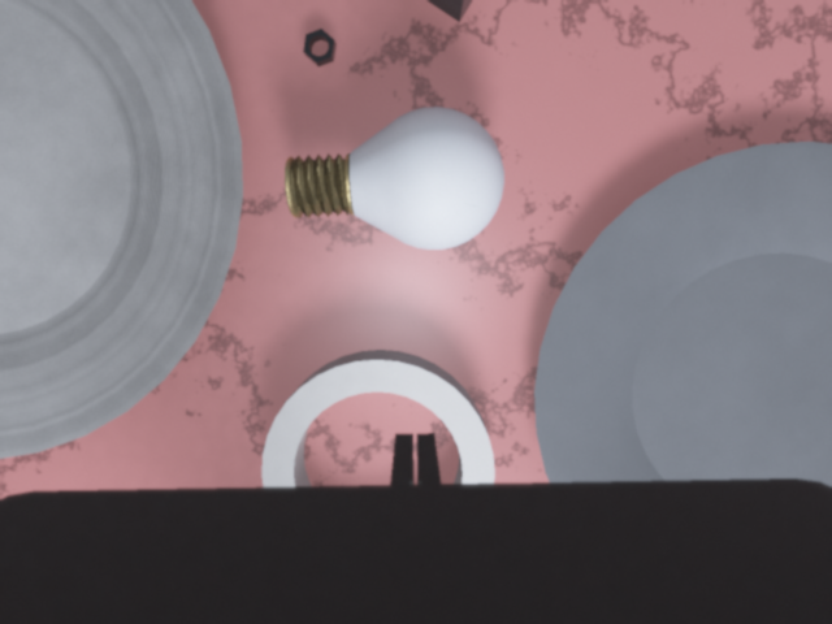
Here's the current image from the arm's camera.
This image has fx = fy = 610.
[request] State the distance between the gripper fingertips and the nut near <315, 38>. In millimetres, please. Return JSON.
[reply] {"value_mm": 203}
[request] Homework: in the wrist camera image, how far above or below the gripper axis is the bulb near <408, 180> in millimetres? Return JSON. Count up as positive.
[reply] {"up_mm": 80}
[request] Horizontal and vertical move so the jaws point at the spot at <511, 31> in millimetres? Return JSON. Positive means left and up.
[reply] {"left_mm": -44, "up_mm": 153}
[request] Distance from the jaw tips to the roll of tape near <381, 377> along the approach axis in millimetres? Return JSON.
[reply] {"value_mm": 118}
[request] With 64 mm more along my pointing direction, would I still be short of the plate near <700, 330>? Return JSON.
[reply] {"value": true}
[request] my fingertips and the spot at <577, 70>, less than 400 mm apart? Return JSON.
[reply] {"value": true}
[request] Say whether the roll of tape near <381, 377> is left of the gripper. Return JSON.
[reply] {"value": true}
